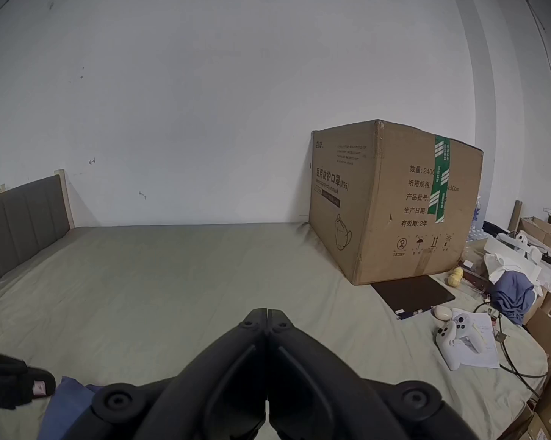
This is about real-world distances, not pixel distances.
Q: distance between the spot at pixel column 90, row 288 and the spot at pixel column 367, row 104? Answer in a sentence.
It comes to 59.3 in.
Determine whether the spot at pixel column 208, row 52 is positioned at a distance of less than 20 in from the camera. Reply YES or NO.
NO
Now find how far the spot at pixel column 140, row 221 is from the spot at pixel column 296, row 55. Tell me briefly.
approx 49.1 in
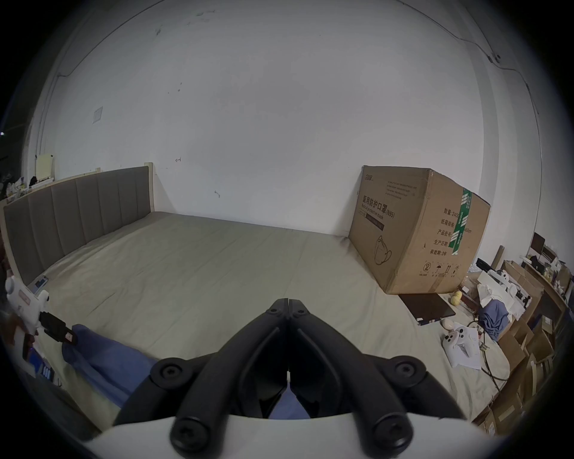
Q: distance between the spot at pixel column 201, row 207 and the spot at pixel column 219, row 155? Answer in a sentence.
It comes to 15.1 in.
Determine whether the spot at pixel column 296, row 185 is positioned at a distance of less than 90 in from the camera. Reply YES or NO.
YES
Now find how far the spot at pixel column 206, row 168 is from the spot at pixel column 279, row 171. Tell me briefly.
approx 19.2 in
